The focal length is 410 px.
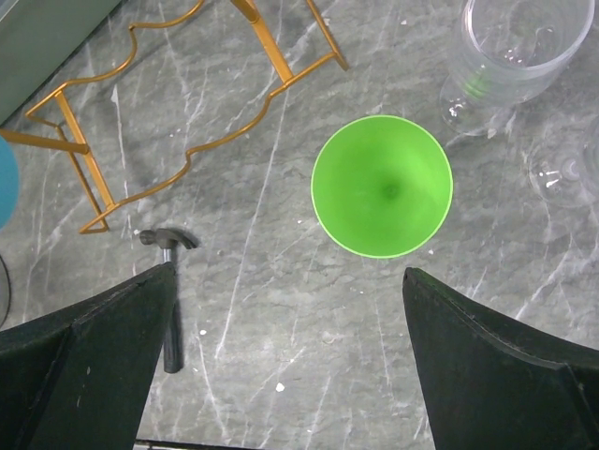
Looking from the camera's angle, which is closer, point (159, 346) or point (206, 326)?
point (159, 346)

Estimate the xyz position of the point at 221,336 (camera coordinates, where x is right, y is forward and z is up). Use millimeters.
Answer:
(-88, 460, -125)

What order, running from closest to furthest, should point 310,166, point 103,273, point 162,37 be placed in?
point 310,166 → point 162,37 → point 103,273

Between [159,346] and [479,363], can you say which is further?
[159,346]

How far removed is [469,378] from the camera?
89mm

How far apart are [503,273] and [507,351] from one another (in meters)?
0.339

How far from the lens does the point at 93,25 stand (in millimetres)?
469

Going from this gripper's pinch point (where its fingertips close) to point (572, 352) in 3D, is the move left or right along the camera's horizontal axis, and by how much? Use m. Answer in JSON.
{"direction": "right", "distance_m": 0.054}

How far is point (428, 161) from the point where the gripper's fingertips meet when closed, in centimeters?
15.2

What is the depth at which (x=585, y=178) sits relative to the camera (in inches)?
13.83

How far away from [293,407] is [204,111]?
0.339m

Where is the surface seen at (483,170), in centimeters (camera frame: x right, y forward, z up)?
(17.1, 37.5, 5.1)

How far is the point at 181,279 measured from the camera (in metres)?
0.470

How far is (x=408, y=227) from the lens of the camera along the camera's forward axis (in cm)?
27.4

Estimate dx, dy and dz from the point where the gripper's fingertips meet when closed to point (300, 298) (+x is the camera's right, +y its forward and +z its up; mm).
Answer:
(6, 282, -60)

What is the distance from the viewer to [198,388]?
0.472m

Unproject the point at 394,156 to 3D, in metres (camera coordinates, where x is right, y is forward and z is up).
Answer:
(0.069, 0.293, 0.050)

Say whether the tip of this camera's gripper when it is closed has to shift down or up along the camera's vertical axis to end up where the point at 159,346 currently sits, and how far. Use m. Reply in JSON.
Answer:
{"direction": "down", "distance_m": 0.022}

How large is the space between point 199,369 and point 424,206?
331 mm

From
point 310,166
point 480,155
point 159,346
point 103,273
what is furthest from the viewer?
point 103,273

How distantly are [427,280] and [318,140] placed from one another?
311mm

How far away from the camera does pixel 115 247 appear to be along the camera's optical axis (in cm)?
49.3

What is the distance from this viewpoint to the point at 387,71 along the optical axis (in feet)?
1.292

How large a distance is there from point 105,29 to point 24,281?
0.340m

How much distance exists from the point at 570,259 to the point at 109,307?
388mm

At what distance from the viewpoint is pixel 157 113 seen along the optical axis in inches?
18.38

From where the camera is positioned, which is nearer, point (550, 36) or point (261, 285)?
point (550, 36)
